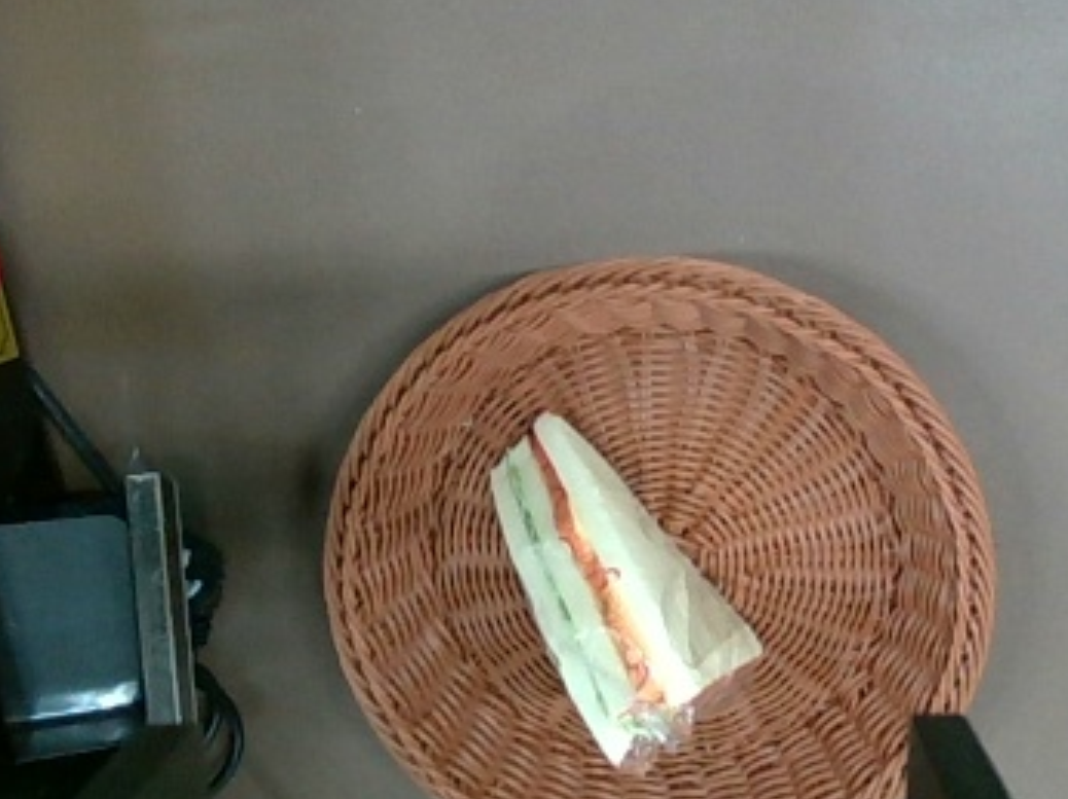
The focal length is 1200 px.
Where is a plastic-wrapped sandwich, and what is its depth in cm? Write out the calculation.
Location: (640, 630)
Edges: (544, 635), (662, 535)
Span in the image = sqrt((662 - 544)^2 + (635 - 535)^2) = 155 px
Actual span ≈ 6.3 cm
Depth = focal length * actual span / span in the image = 1200 * 6.3 / 155 = 48.8 cm
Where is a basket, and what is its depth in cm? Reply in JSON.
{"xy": [763, 427], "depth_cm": 54.2}
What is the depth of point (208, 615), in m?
0.580
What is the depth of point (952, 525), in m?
0.507
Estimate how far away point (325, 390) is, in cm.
56.4
